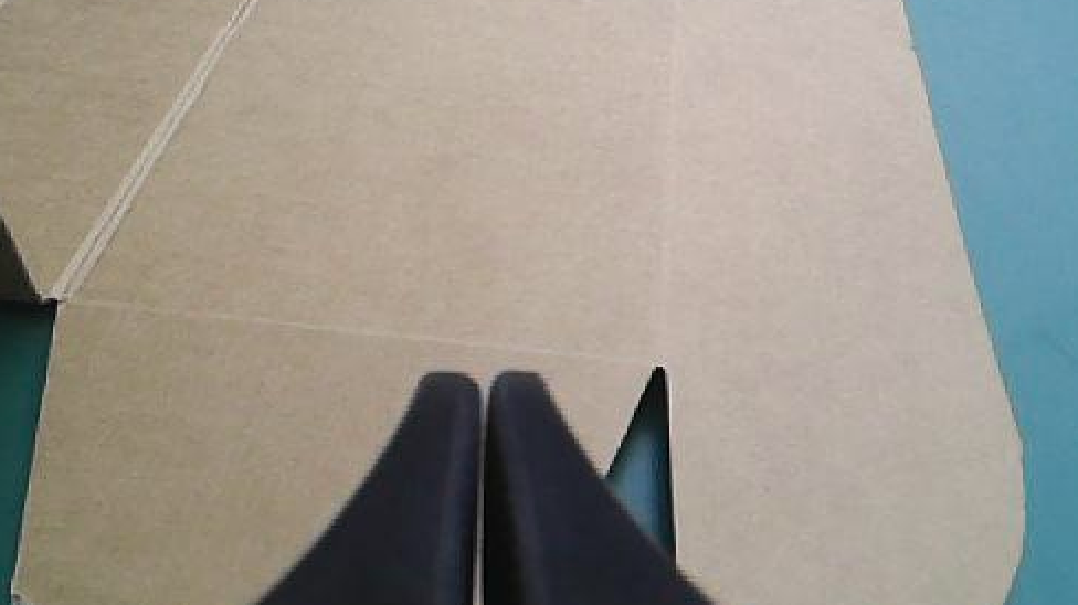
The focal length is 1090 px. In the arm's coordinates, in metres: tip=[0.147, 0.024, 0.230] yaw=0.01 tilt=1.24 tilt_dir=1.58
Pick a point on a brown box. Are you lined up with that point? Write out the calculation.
Brown box: pixel (495, 107)
Going straight down, the gripper lands: below the picture
Offset right in the picture ≈ 0.009 m
Offset up in the picture ≈ 0.262 m
Picture right, in the arm's axes = (cos(yaw), sin(yaw)) = (cos(0.01), sin(0.01)) = (1.000, 0.010)
Picture up, in the arm's axes = (-sin(yaw), cos(yaw)) = (-0.010, 1.000)
Move = offset right · picture right + offset up · picture up = 0.009 · (1.000, 0.010) + 0.262 · (-0.010, 1.000) = (0.006, 0.262) m
Target = tip + move = (0.147, 0.024) + (0.006, 0.262) = (0.153, 0.286) m
Distance to move = √(0.006² + 0.262²) = 0.262 m
Lined up (within 0.02 m)? 0.262 ≥ 0.02, so no
